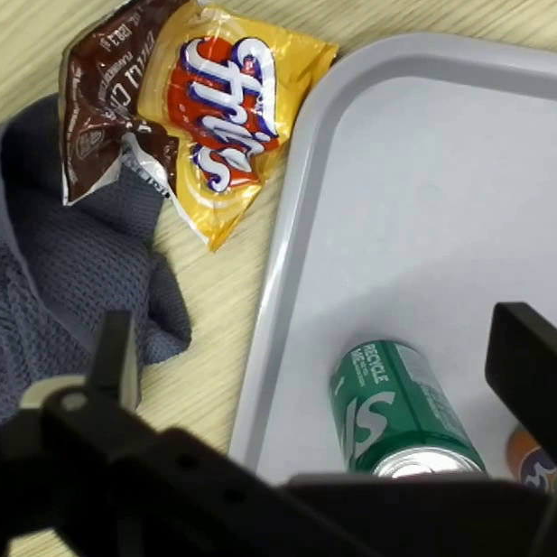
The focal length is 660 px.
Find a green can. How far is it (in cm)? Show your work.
Pixel: (396, 422)
Opposite edges: (337, 428), (447, 400)
Size in pixels = sqrt((447 - 337)**2 + (428 - 400)**2) = 114 px
Actual size ~ 5.2 cm
Depth = focal length * actual size / size in pixels = 660 * 5.2 / 114 = 30.1 cm
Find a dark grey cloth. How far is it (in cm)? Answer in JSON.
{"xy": [48, 264], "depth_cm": 33.1}
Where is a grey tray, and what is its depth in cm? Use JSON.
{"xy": [513, 173], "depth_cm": 33.3}
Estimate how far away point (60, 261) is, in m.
0.332
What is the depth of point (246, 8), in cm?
32.7
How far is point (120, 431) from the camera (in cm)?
10.7
